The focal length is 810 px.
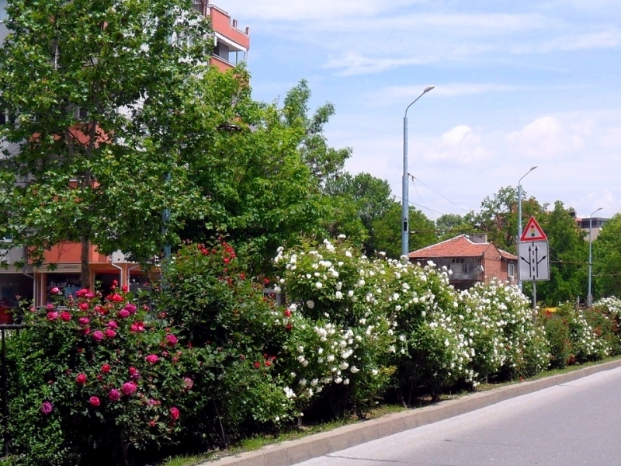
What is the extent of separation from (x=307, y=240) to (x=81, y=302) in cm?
428

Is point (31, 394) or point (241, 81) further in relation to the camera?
point (241, 81)

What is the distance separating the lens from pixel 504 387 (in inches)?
594

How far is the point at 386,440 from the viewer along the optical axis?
32.4ft

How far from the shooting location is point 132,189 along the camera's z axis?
15.2m

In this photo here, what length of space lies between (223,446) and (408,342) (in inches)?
168

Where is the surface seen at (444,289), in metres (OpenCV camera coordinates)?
(2.09, 0.88, 12.64)

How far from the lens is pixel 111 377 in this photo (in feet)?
21.2

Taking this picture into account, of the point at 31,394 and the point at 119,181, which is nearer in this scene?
the point at 31,394

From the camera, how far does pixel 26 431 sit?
21.1ft

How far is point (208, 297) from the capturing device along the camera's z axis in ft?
25.8

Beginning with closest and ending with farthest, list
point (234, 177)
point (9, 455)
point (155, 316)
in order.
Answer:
point (9, 455) → point (155, 316) → point (234, 177)

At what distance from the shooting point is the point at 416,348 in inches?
454

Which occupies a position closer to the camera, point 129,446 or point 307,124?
point 129,446

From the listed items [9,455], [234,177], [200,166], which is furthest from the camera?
[234,177]

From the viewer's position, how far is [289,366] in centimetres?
915

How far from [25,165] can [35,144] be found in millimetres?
752

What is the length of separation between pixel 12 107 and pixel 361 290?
9279 millimetres

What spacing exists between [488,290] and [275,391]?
874 cm

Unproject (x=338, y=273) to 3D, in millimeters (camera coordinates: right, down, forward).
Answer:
(348, 501, 9945)

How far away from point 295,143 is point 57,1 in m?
13.1

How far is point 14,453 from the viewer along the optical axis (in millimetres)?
6465

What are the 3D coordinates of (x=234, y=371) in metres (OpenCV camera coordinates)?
(-0.72, 1.32, 7.69)
